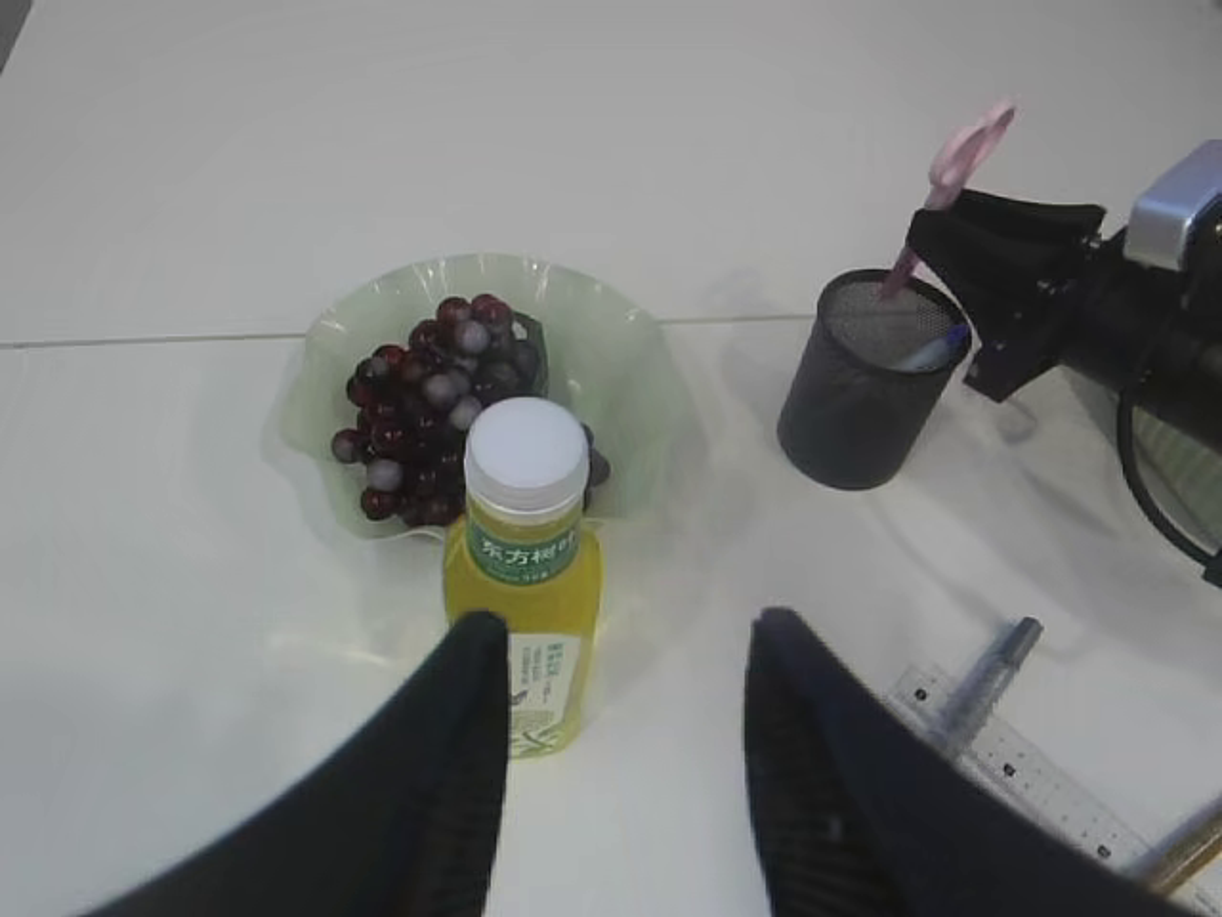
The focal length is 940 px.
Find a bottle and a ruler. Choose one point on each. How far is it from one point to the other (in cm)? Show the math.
Bottle: pixel (524, 562), depth ≈ 32.4 cm
Ruler: pixel (1003, 763), depth ≈ 46.3 cm
Offset in the image plane ≈ 25.0 cm
Depth offset = 46.3 - 32.4 = 13.9 cm
Straight-line distance = √(offset in the image plane² + depth offset²) = √(25.0² + 13.9²) = 28.6 cm
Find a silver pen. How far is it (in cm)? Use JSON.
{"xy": [974, 702], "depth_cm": 47.4}
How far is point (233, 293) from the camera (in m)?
0.616
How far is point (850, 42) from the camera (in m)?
0.900
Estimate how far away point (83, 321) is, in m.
0.588
